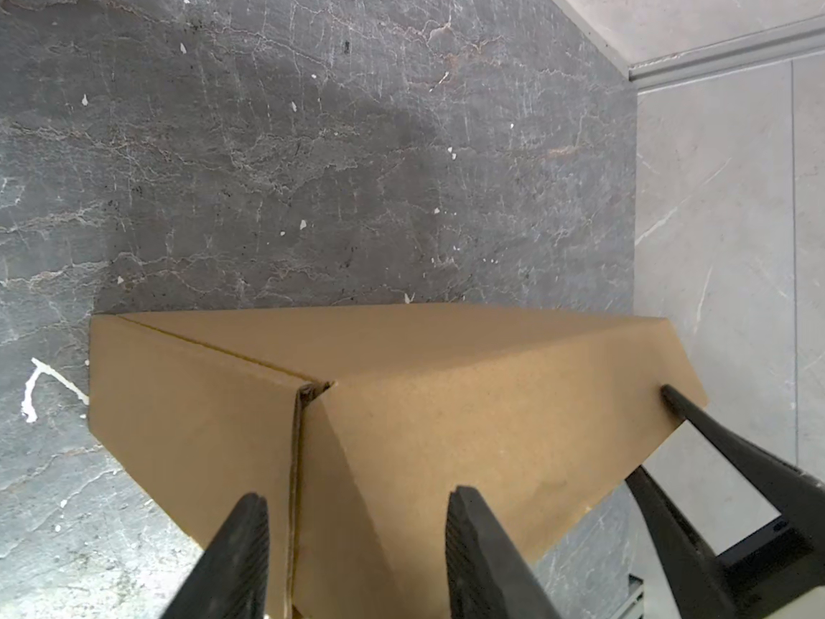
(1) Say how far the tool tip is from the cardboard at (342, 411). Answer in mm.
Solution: 22
